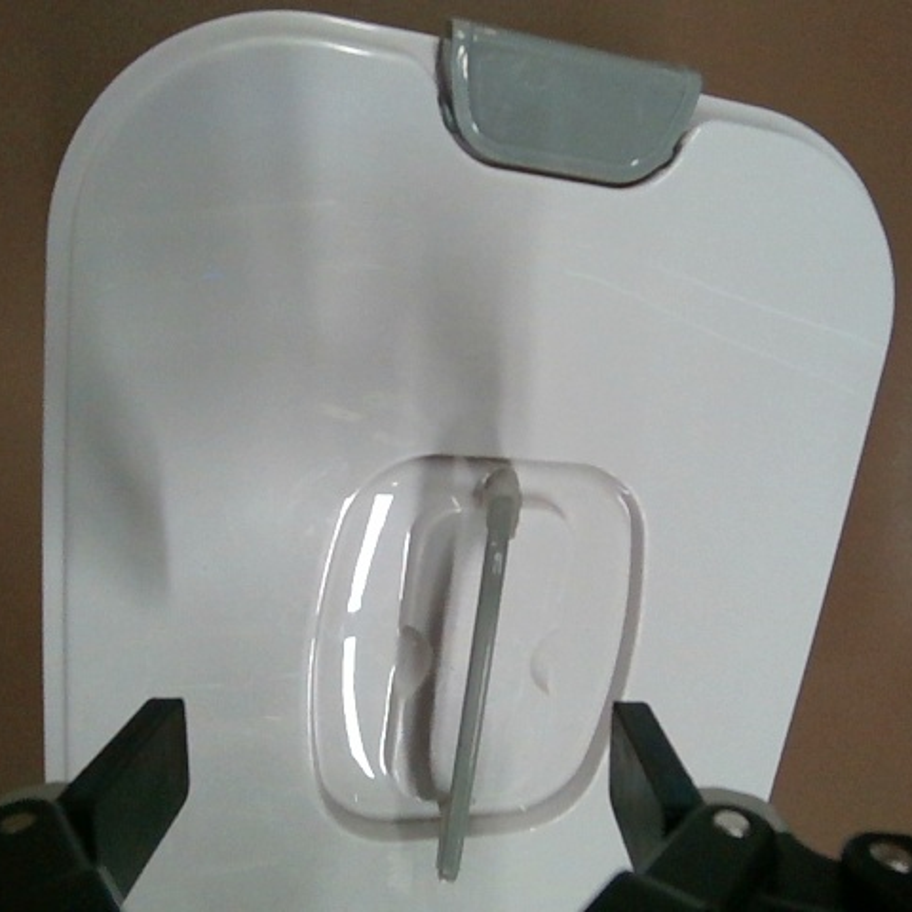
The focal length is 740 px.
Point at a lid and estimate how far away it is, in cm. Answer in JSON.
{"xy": [322, 322], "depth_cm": 18.2}
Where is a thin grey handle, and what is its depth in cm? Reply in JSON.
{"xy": [500, 493], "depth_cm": 20.3}
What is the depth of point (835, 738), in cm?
46.5
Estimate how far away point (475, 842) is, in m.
0.237
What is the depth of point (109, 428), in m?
0.177
